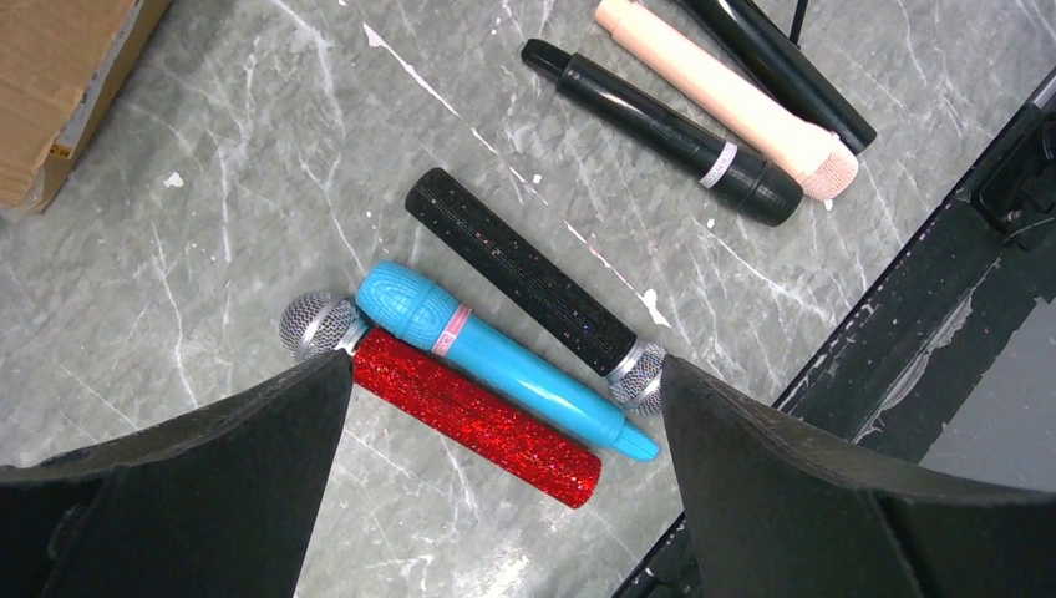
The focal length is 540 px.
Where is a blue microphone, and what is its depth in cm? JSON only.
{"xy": [499, 363], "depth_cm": 36.3}
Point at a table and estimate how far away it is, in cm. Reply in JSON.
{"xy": [188, 249], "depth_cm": 37.4}
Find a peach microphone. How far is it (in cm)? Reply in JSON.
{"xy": [729, 94], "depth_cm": 40.6}
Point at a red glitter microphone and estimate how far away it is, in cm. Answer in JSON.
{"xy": [473, 421], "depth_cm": 35.4}
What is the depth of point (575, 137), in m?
0.420
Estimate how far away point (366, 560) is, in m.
0.371
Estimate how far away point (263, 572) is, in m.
0.100
